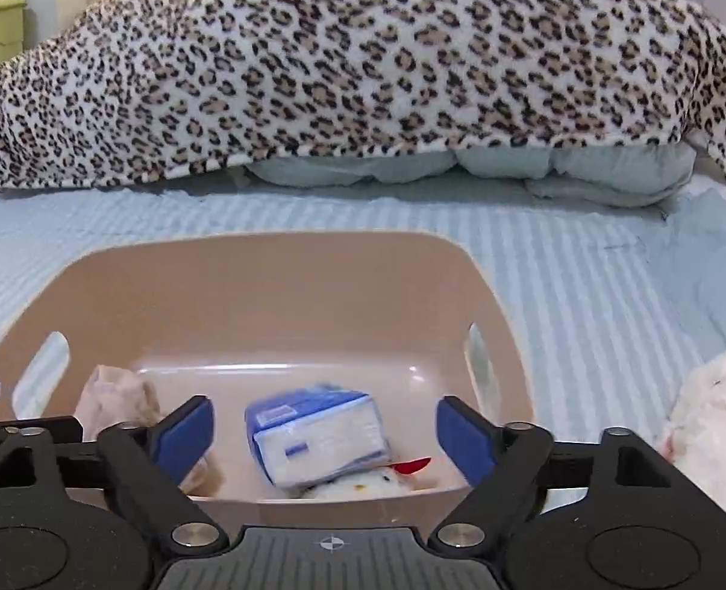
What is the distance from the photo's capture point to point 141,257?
0.310 metres

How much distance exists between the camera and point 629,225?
538mm

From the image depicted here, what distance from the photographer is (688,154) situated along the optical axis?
1.733 feet

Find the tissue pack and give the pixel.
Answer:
(319, 435)

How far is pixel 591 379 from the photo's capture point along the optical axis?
0.333 metres

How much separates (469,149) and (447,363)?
0.381 meters

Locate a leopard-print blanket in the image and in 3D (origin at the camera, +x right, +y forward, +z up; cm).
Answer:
[364, 58], at (0.6, 49.2, 28.5)

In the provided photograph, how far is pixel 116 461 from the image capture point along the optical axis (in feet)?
0.238

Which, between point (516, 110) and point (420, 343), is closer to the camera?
point (420, 343)

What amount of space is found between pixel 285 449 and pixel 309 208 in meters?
0.407

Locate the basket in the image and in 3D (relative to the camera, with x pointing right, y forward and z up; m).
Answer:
(274, 263), at (-0.064, 0.322, 0.023)

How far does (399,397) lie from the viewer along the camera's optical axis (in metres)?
0.335

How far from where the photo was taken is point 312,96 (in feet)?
1.722

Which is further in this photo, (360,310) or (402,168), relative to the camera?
(402,168)

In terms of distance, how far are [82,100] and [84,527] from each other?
0.752m

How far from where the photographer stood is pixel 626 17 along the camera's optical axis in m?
0.421

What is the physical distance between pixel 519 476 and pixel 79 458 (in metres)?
0.086

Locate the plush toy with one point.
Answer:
(358, 489)

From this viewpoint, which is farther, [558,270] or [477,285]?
[558,270]

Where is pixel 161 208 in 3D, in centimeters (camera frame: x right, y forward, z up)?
(-27.8, 57.4, 12.1)

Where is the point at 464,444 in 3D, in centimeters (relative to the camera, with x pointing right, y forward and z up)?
(2.8, 11.6, -4.0)
